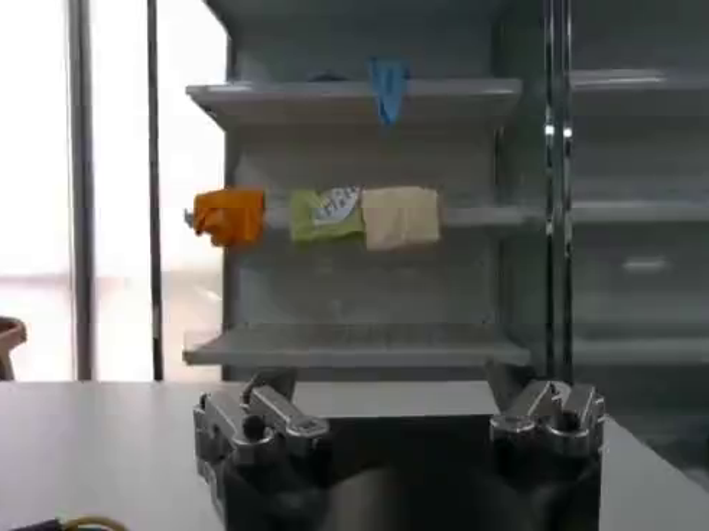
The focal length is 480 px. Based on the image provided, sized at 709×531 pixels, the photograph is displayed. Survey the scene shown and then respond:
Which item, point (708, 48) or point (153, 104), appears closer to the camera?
point (153, 104)

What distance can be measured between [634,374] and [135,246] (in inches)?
72.82

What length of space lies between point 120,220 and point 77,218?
0.175 metres

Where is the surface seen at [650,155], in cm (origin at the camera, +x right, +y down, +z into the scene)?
(97.4, -36.3, 151.2)

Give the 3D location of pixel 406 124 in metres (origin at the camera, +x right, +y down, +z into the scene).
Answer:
(0.166, -0.442, 1.509)

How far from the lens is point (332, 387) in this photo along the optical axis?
2.249 feet

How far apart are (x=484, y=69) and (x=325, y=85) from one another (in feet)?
2.077

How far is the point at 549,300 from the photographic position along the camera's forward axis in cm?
109.5

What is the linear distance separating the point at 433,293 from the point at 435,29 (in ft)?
2.923

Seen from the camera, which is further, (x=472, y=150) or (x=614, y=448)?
(x=472, y=150)

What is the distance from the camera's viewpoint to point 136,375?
6.362ft

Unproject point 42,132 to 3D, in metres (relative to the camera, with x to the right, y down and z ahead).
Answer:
(-1.255, -0.537, 2.005)

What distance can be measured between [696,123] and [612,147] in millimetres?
271

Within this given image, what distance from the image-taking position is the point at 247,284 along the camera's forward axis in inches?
64.76

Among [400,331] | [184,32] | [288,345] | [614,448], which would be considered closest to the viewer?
[614,448]

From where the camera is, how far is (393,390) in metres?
0.660

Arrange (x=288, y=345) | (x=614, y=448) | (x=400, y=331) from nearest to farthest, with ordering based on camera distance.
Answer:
1. (x=614, y=448)
2. (x=288, y=345)
3. (x=400, y=331)

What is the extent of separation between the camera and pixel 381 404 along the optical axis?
596 mm

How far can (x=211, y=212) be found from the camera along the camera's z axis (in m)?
1.257

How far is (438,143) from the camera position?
5.223ft

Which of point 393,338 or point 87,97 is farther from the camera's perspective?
point 87,97

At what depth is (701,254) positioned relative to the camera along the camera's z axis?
1490 millimetres

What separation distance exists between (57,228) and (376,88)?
1506 mm
